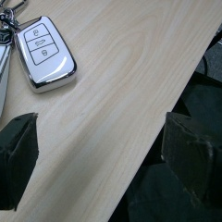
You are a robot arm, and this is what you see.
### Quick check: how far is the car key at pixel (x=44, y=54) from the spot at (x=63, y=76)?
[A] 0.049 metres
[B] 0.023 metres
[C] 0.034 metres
B

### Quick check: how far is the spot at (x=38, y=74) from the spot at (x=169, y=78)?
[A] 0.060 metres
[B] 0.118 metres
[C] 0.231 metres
B

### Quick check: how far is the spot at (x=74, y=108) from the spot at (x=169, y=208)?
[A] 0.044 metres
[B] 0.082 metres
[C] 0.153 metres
C

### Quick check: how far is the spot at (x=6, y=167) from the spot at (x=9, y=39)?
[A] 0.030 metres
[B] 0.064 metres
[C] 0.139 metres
C

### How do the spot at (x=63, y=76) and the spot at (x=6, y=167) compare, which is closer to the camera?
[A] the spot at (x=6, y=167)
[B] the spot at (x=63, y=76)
A

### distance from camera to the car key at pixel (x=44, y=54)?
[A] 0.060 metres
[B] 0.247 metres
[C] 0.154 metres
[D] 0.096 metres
C

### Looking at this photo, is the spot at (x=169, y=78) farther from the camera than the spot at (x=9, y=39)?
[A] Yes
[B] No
A

